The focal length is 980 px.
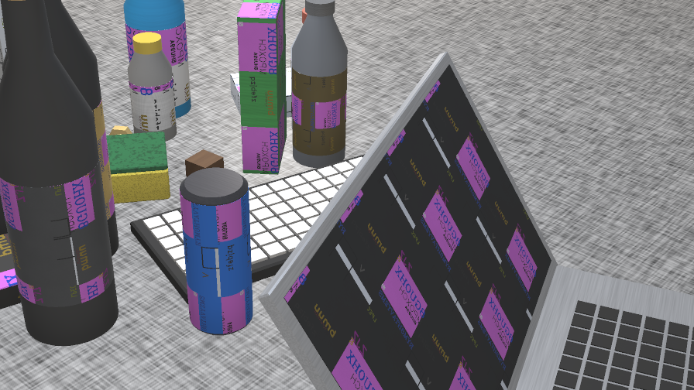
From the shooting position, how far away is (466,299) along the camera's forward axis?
72.1 centimetres

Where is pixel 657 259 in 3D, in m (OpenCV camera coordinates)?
(0.289, 0.060, 0.917)

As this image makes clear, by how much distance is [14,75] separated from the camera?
69.2 centimetres

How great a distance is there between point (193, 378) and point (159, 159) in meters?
0.281

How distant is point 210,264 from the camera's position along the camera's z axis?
0.768 metres

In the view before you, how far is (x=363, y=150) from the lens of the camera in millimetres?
1083

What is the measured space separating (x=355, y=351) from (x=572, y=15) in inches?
38.90

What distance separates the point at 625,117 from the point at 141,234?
0.594 metres

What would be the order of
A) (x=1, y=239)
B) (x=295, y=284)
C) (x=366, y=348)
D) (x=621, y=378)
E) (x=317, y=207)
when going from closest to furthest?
1. (x=295, y=284)
2. (x=366, y=348)
3. (x=621, y=378)
4. (x=1, y=239)
5. (x=317, y=207)

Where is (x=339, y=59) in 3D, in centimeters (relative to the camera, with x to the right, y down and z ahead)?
(-0.7, -13.7, 99.1)

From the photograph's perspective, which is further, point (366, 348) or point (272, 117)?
point (272, 117)

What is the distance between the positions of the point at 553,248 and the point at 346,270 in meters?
0.380

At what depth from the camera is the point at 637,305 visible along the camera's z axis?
2.749 feet

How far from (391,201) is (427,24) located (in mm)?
776

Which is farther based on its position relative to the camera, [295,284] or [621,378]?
[621,378]

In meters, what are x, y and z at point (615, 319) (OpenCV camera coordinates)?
(0.223, 0.104, 0.819)

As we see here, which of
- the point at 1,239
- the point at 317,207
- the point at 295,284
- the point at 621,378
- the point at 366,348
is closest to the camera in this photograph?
the point at 295,284

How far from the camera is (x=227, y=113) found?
115.2cm

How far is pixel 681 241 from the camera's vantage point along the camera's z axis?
94.5cm

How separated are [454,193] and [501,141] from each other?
0.368 m

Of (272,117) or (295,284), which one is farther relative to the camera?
(272,117)

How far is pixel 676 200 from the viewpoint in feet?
3.309

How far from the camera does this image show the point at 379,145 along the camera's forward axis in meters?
0.683
